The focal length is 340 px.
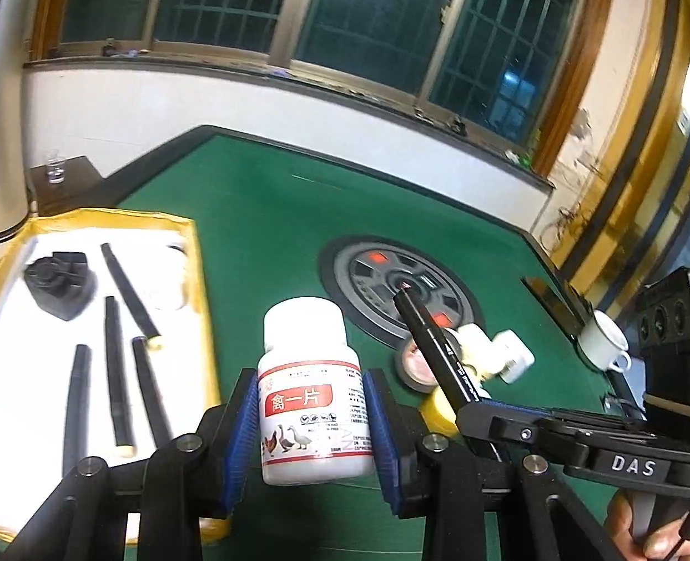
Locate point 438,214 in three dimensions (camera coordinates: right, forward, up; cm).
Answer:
(20.0, 70.3, 14.1)

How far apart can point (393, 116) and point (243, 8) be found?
0.901 meters

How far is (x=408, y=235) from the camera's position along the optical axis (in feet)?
1.840

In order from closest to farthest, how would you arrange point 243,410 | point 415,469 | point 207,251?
1. point 415,469
2. point 243,410
3. point 207,251

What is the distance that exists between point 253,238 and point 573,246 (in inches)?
70.10

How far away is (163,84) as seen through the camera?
1.171 m

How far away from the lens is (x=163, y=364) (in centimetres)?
22.5

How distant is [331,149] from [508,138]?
3.052ft

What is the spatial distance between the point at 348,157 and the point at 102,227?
125.6 centimetres

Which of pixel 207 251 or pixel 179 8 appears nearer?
pixel 207 251

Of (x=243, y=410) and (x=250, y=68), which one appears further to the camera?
(x=250, y=68)

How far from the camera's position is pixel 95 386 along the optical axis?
185mm

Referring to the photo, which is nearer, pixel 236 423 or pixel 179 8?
pixel 236 423

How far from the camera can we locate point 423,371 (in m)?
0.295

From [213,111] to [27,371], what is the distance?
1405 millimetres

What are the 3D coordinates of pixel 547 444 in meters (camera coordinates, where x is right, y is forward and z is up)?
(0.086, 0.111, -0.066)

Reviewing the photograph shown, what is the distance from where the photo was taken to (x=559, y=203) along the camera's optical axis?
152.1 centimetres

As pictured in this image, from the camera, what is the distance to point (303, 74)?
4.264ft

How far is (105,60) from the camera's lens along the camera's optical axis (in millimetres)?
1055

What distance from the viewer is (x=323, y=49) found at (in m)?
1.297

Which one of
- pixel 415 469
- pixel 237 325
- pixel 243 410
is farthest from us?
pixel 237 325

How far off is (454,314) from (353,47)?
1.412 m

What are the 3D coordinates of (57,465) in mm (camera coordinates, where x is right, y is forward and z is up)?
(-173, 130, -115)
